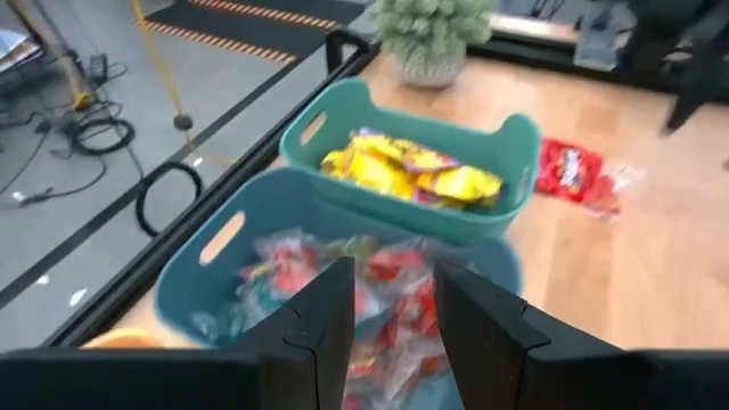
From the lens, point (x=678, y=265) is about 314 mm away.
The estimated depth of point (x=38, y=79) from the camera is 2143 mm.
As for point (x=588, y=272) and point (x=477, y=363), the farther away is point (x=588, y=272).
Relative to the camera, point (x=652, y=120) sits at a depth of 452 mm.
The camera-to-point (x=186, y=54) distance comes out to 2393 mm.
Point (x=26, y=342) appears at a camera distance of 1149 mm.
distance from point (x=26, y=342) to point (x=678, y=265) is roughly 1619 mm
